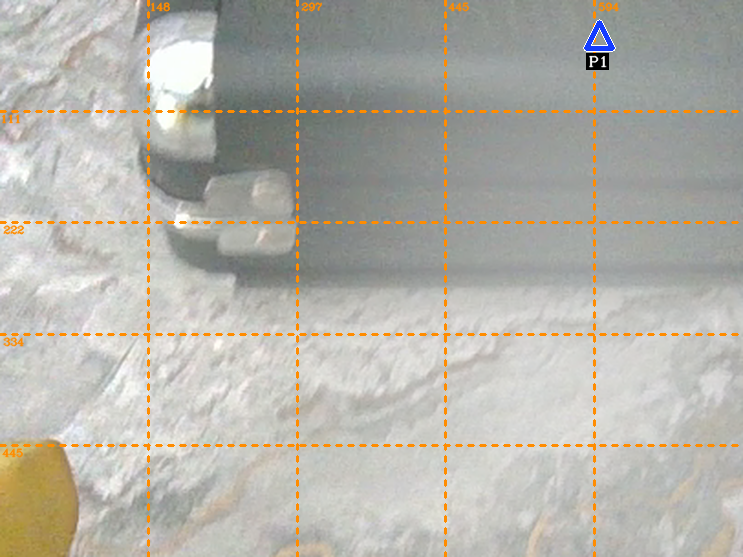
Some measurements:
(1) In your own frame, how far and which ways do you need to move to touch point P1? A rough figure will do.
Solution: Estimate: 31 mm to the right, 45 mm up and 55 mm forward.
